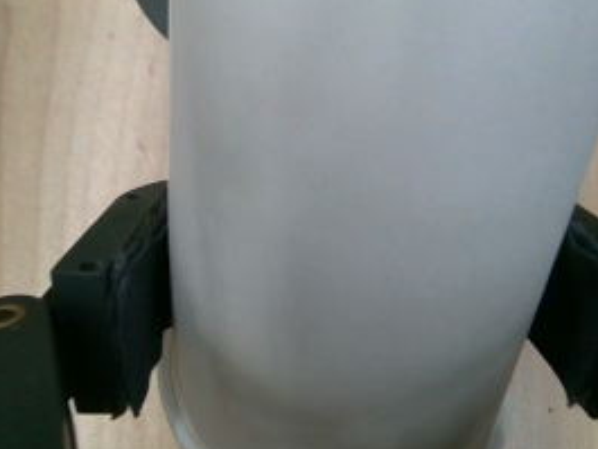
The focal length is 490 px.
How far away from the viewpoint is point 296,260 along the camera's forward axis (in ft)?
0.166

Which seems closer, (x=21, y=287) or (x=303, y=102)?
(x=303, y=102)

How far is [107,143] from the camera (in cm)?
15.0

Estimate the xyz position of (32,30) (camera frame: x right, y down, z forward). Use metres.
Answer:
(-0.086, -0.062, 0.152)

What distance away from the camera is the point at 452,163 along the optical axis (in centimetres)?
4.5

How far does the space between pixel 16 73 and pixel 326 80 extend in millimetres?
146

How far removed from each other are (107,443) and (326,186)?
0.420 feet

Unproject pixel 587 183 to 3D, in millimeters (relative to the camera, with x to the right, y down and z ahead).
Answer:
(97, -14, 167)

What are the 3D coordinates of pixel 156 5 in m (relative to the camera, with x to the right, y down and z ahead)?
(-0.021, -0.032, 0.070)

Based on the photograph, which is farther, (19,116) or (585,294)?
(19,116)

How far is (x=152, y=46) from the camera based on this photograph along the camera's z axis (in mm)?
156

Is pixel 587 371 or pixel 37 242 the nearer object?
pixel 587 371

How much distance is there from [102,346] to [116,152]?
0.102 m

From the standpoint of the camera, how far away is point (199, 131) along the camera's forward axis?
5.1 cm

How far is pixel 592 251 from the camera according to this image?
66 millimetres

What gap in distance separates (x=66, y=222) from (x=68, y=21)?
2.59 inches

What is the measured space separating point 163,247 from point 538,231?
0.050 metres

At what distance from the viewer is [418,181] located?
0.045m

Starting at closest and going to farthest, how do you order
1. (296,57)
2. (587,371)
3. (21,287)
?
(296,57)
(587,371)
(21,287)

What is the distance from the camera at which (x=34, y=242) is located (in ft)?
0.474

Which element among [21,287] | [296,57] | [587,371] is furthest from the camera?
[21,287]

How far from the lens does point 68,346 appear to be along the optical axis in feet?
0.199
